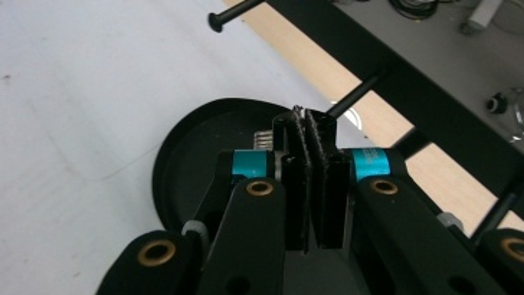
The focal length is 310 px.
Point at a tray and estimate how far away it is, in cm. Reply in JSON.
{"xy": [180, 148], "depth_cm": 29.6}
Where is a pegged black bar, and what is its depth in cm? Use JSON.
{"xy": [366, 46], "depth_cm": 12.7}
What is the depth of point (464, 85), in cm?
114.3
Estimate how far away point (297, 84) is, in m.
0.345
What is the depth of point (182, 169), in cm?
28.8
